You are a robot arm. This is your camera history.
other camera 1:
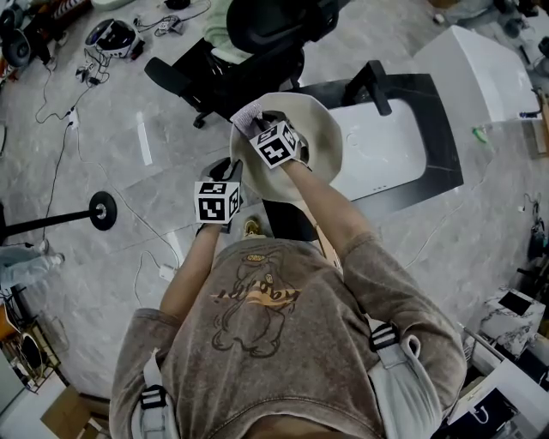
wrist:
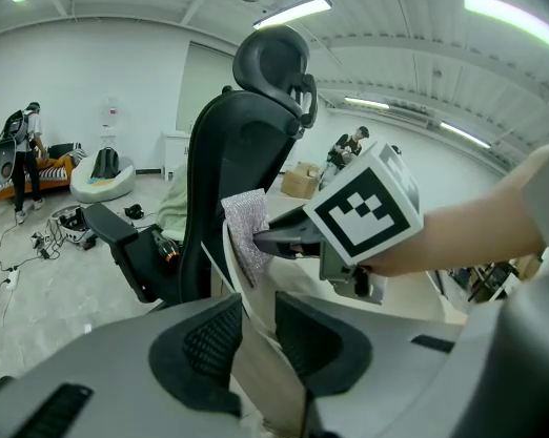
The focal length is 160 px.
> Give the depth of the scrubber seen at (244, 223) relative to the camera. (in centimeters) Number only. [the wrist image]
21.7
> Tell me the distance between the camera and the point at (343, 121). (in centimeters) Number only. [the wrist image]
458.9
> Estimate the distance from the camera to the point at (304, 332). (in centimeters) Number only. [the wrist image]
7.4
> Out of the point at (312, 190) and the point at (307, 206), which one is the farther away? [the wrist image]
point at (312, 190)
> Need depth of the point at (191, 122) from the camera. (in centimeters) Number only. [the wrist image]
249.0
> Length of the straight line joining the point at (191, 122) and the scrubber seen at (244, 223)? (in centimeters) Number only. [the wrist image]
331.9
